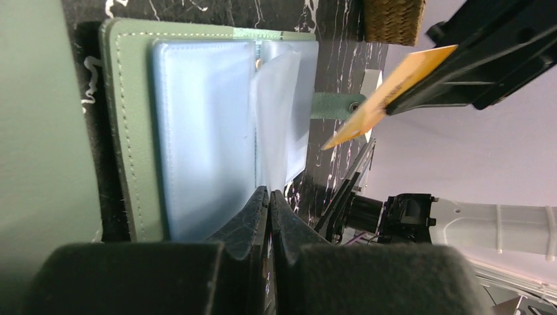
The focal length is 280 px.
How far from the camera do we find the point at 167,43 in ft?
0.258

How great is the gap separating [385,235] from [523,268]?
507mm

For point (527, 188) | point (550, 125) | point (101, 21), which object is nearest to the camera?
point (101, 21)

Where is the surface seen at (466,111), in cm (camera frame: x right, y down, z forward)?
(42.5, -10.8, 61.7)

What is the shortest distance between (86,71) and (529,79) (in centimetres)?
25.0

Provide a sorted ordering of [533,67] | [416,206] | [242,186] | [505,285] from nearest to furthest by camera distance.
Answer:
[242,186] < [533,67] < [416,206] < [505,285]

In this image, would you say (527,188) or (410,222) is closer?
(410,222)

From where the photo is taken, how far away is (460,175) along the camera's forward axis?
681 millimetres

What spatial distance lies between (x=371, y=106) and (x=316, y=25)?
7.6 centimetres

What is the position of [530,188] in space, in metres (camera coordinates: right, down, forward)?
(0.570, 0.062, 0.622)

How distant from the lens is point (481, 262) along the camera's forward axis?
727 mm

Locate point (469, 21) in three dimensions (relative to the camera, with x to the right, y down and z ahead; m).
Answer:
(0.120, -0.085, 0.172)

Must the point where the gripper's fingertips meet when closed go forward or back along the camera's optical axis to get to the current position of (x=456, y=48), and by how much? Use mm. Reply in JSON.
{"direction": "forward", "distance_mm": 25}

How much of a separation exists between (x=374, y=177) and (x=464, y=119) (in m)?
0.261

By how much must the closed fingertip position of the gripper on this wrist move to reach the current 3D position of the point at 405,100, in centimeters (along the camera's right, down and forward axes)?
(8.9, -5.7, 3.6)

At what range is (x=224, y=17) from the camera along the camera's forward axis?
115mm

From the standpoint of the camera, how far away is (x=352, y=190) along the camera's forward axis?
537mm

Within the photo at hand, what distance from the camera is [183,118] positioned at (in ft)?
0.302

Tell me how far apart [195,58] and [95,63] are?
0.093 feet

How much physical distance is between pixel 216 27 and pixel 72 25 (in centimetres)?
5.0

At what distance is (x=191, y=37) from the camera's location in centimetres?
9.3

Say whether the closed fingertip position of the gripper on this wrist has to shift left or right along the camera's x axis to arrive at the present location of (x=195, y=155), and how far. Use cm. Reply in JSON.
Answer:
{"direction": "left", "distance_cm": 2.6}

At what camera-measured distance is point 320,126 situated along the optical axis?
0.910ft

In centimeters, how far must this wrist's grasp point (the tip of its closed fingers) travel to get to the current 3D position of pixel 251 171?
1.5

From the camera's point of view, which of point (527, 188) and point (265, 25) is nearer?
point (265, 25)

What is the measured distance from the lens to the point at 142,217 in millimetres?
91

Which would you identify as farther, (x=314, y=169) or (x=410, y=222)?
(x=410, y=222)
